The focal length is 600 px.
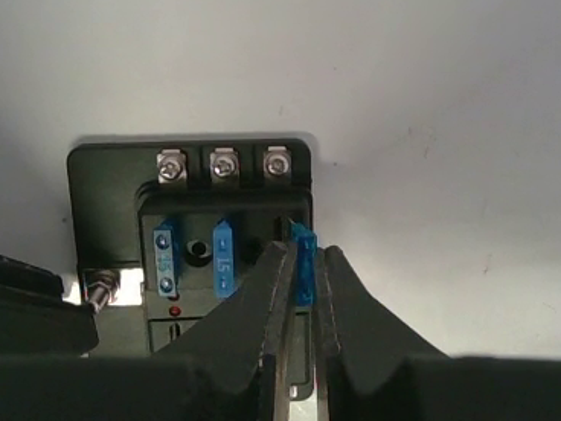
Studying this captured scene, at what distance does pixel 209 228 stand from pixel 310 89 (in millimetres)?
50

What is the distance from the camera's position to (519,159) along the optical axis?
0.182 meters

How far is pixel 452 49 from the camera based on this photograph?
173mm

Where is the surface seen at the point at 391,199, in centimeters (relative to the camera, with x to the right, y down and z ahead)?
(3.5, -0.4, 18.5)

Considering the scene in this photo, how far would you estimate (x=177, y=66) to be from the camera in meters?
0.173

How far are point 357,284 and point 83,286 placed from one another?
107 mm

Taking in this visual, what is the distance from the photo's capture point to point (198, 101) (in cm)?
17.6

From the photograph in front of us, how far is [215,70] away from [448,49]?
0.069 metres

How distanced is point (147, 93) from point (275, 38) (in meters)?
0.040

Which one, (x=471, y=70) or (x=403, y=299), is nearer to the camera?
(x=471, y=70)

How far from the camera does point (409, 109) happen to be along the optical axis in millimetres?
177

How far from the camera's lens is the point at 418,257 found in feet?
0.626

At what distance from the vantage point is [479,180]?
0.184 meters

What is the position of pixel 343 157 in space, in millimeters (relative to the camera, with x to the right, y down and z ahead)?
(19, -16, 181)

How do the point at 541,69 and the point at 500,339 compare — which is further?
the point at 500,339

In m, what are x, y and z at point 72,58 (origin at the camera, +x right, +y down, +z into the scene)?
(-0.059, -0.043, 0.172)

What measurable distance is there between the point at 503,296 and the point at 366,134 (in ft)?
0.237

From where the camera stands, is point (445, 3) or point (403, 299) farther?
point (403, 299)

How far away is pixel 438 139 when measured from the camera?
180 millimetres

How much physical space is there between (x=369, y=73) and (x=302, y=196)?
0.042 m

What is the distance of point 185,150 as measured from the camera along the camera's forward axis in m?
0.176
